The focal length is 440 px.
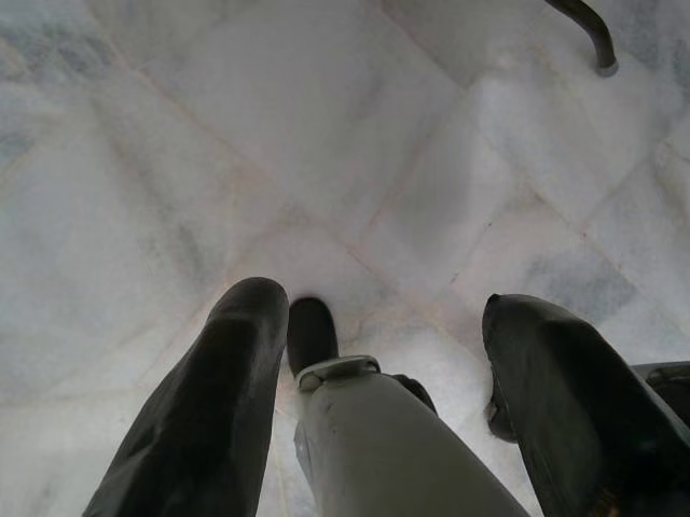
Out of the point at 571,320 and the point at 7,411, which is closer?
the point at 571,320

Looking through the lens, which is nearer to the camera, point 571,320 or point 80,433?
point 571,320

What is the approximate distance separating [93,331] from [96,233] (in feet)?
0.43

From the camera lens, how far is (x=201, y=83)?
580mm

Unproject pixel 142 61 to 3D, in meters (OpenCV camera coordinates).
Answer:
(-0.271, -0.259, 0.572)

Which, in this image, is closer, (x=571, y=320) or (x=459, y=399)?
(x=571, y=320)

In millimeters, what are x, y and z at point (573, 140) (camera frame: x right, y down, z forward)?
(333, -174, 642)

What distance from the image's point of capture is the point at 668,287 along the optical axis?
2.190ft

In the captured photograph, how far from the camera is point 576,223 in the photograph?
2.125 feet

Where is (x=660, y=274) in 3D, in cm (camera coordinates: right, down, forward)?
(48.0, 2.5, 66.5)

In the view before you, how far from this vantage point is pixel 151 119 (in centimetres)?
57.5

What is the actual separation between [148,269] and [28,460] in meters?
0.29

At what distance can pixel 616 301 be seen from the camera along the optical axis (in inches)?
25.92

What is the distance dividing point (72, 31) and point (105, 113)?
0.11 metres

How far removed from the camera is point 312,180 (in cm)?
60.1

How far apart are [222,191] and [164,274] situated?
0.14 m

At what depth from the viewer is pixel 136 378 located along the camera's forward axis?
583 mm

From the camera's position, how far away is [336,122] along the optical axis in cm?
60.2

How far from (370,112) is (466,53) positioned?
165mm

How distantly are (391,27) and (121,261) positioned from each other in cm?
49.0

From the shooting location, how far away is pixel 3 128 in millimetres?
556
